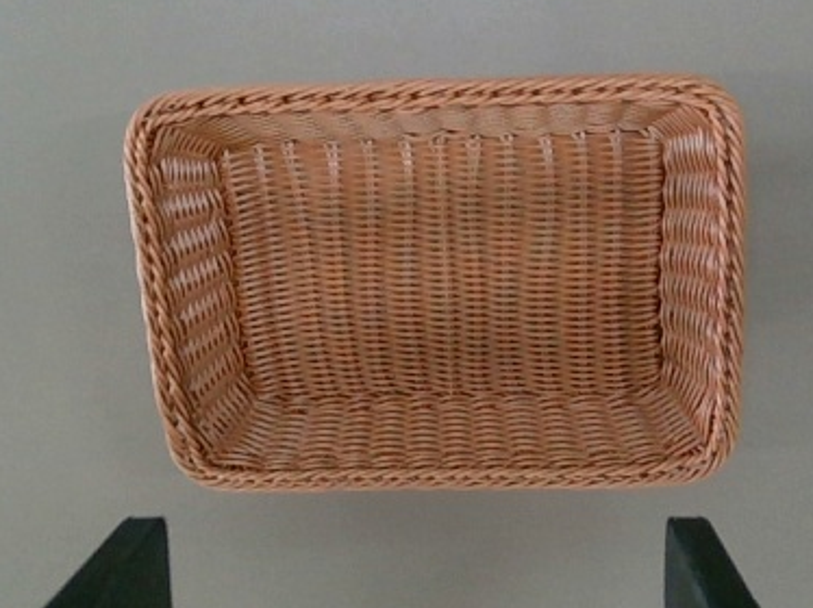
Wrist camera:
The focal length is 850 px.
Tell me the sideways distance I'd have to cover to line up with the brown basket located at column 414, row 283.
Answer:
2.7 cm left
The brown basket located at column 414, row 283 — depth?
Answer:
53.5 cm
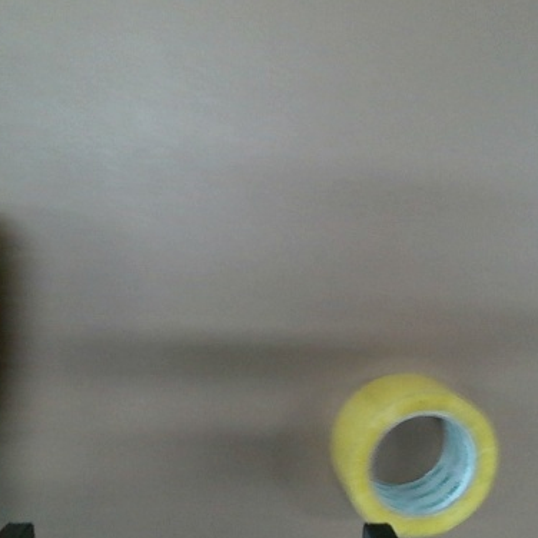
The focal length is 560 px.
Tell me the sideways distance I'd have to cover to line up with the tape located at column 425, row 505.
Answer:
15.0 cm right
The tape located at column 425, row 505 — depth?
Answer:
40.4 cm
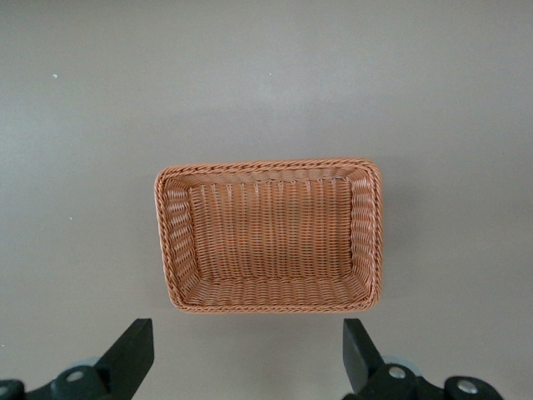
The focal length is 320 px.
The brown basket located at column 263, row 237 — depth?
Answer:
55.5 cm
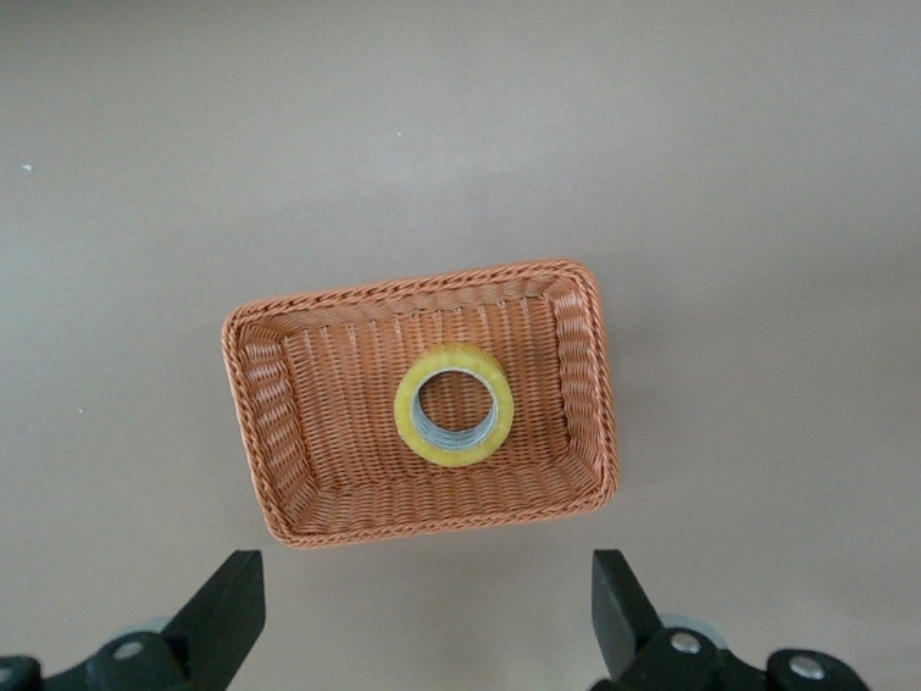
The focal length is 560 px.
The brown basket located at column 318, row 360 — depth?
Answer:
56.4 cm
